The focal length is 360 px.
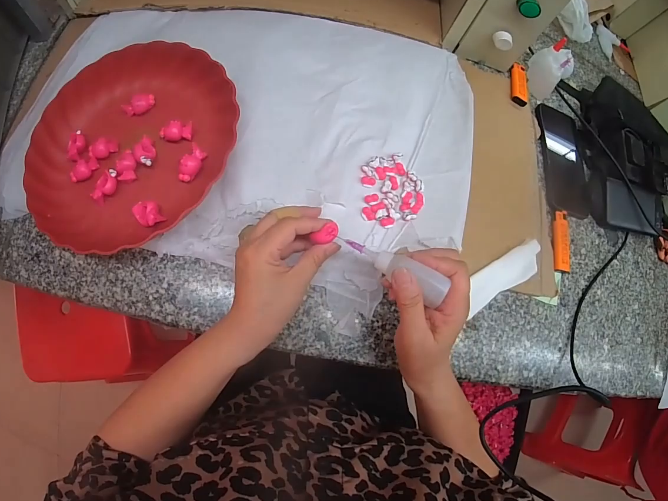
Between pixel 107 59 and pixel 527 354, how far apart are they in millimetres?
618

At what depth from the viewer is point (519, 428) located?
3.345 ft

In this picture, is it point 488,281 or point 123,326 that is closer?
point 488,281

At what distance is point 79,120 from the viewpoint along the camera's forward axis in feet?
1.12

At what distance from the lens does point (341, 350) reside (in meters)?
0.35

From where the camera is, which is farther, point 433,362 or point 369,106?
point 369,106

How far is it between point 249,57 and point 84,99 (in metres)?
0.21

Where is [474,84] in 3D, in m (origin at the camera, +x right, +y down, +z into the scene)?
(0.190, -0.225, 0.420)

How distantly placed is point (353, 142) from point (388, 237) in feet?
0.35

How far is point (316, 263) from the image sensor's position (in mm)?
313

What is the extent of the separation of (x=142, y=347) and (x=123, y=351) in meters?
0.05

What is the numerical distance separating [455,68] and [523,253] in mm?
248

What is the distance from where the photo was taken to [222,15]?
0.39 meters

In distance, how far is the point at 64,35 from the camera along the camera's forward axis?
376mm

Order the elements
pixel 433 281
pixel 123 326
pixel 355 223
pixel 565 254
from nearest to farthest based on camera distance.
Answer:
1. pixel 433 281
2. pixel 355 223
3. pixel 565 254
4. pixel 123 326

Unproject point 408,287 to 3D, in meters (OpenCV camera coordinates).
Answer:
(0.057, 0.027, 0.270)

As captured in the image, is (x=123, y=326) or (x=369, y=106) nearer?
(x=369, y=106)

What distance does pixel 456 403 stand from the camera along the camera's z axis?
30.8 centimetres

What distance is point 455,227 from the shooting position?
0.37 meters

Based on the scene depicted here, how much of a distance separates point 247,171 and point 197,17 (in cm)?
25.4

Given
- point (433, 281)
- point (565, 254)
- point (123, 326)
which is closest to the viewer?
point (433, 281)

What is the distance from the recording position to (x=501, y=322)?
0.38 metres

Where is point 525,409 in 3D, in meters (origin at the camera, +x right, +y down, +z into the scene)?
(0.687, 0.525, 1.041)
